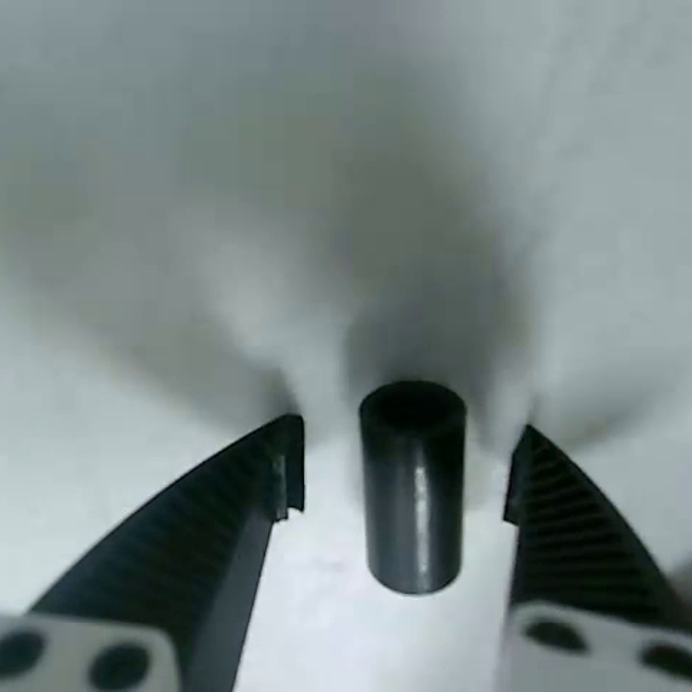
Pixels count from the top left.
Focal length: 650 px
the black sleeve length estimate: 3.9 cm
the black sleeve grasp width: 1.7 cm
